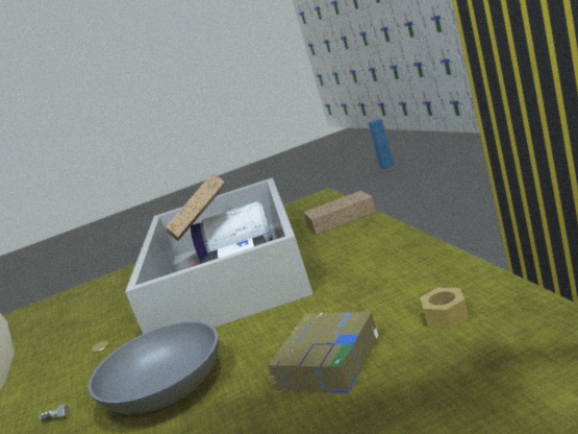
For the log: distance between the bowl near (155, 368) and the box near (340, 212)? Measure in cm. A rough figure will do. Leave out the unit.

37

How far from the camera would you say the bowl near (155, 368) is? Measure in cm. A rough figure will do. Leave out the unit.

63

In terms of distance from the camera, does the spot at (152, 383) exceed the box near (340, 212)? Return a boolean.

false

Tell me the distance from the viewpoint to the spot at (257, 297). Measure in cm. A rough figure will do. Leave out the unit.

68

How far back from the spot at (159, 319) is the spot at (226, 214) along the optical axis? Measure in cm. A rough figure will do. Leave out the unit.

17

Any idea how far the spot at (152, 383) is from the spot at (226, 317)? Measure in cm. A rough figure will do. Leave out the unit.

12

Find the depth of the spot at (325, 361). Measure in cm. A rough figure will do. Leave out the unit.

50

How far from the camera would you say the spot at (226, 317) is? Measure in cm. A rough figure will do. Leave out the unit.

69

